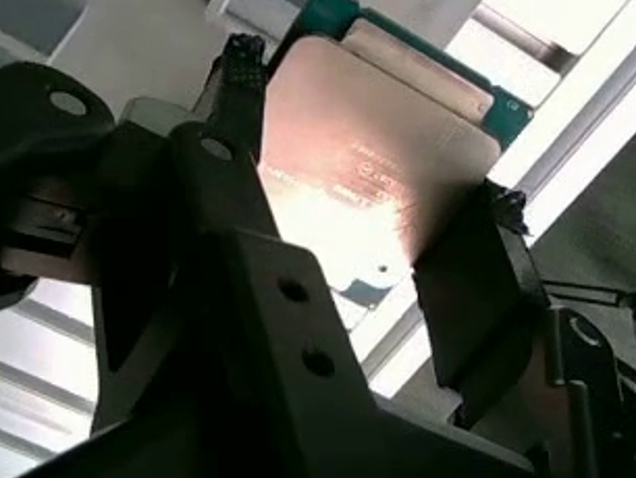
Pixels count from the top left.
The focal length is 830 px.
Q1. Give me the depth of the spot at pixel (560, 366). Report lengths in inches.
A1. Maybe 4.2 in.

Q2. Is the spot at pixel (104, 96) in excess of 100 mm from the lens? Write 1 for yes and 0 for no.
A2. 1

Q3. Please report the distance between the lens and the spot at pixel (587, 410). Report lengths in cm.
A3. About 9.6 cm from the camera.

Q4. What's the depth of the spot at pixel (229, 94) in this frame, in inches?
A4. Its depth is about 5.1 in.

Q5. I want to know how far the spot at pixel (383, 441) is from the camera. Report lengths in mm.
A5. Roughly 74 mm.

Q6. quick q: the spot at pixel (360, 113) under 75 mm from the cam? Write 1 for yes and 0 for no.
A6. 0

